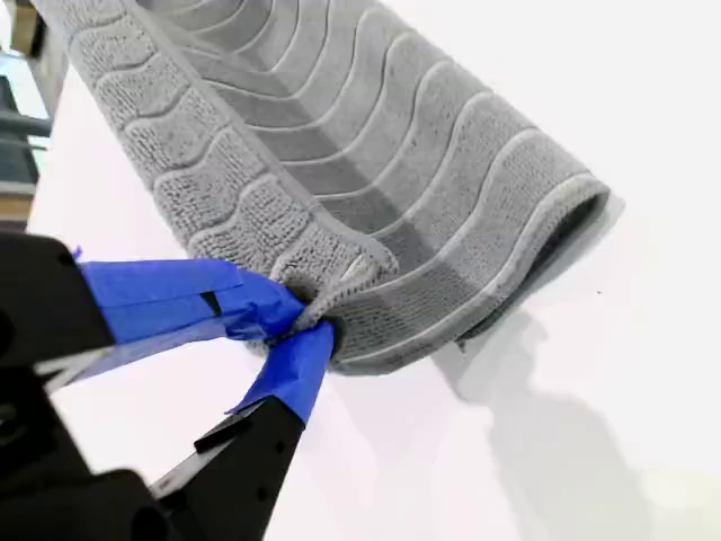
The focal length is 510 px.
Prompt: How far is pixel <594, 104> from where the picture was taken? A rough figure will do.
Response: 0.17 m.

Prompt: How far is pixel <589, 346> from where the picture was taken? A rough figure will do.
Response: 0.17 m.

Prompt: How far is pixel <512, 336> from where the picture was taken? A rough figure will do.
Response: 0.19 m.

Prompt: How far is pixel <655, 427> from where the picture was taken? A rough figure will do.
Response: 0.16 m.

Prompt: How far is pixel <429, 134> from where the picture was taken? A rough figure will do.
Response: 0.20 m.

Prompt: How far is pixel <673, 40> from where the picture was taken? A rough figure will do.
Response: 0.16 m.

